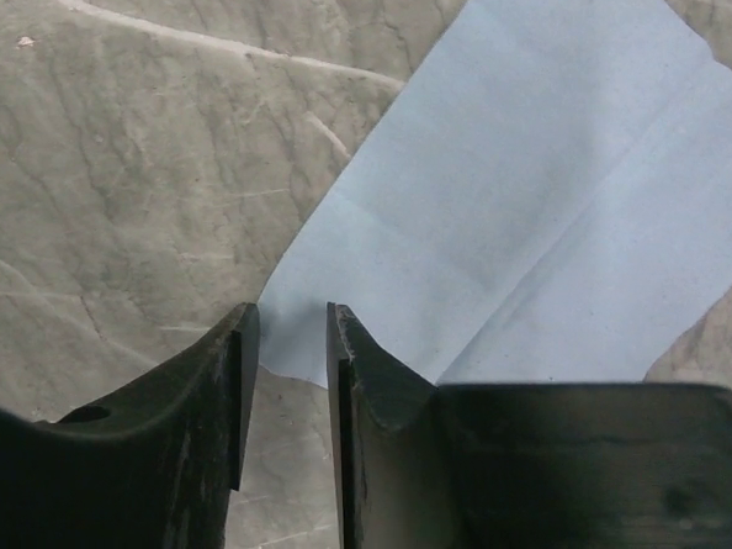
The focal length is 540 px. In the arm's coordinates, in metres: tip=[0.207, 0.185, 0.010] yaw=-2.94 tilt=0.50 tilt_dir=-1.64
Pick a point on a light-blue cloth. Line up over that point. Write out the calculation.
Light-blue cloth: at (576, 179)
Where the gripper would land: (289, 309)
Offset right in the picture: about 0.082 m
Offset up in the picture: about 0.035 m
Picture right, in the arm's axes = (cos(yaw), sin(yaw)) = (cos(-2.94), sin(-2.94)) = (-0.980, -0.200)
Picture up, in the arm's axes = (-sin(yaw), cos(yaw)) = (0.200, -0.980)
Move = offset right * picture right + offset up * picture up = 0.082 * (-0.980, -0.200) + 0.035 * (0.200, -0.980) = (-0.073, -0.051) m
New position = tip + move = (0.207, 0.185) + (-0.073, -0.051) = (0.134, 0.134) m
Distance to move = sqrt((-0.073)^2 + (-0.051)^2) = 0.089 m
Lined up before moving (within 0.02 m)? 0.089 >= 0.02, so no
